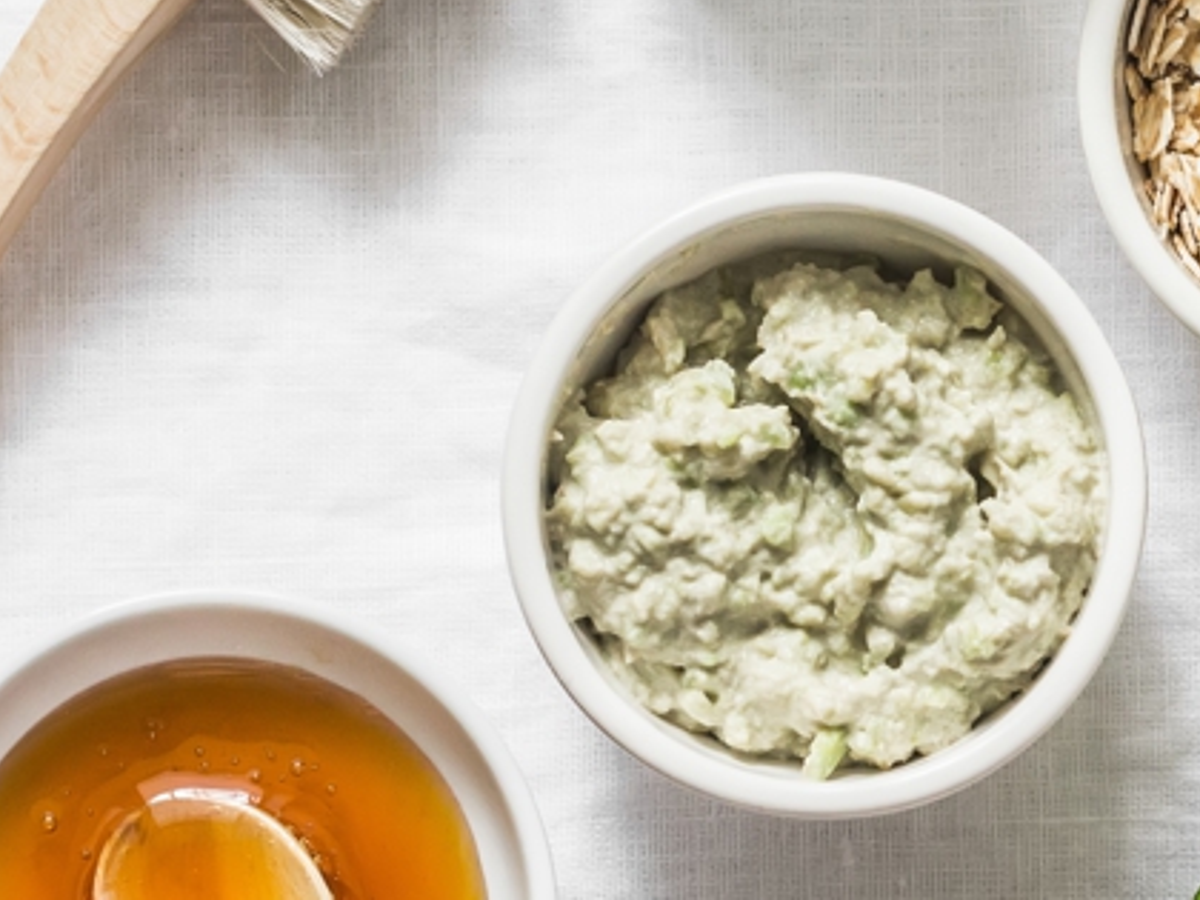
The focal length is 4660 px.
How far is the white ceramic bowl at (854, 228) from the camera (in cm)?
60.4
